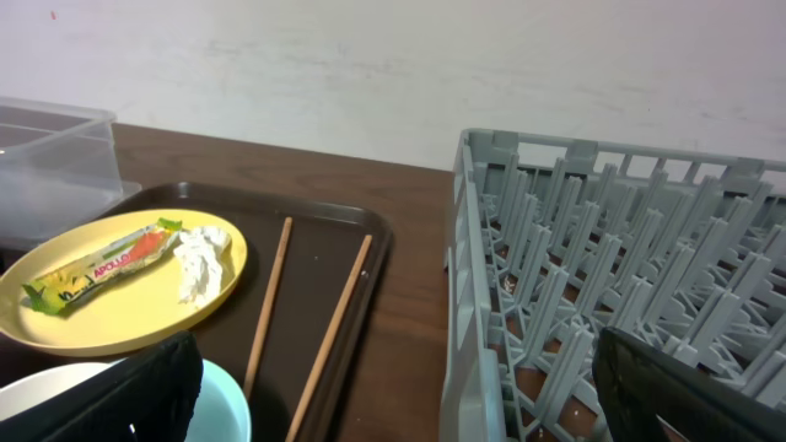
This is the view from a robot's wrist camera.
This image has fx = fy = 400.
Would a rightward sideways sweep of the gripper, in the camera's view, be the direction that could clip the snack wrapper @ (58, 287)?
no
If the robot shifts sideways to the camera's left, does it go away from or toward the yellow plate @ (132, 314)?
toward
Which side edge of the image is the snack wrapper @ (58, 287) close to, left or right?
left
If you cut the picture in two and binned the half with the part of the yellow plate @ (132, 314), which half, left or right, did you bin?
left
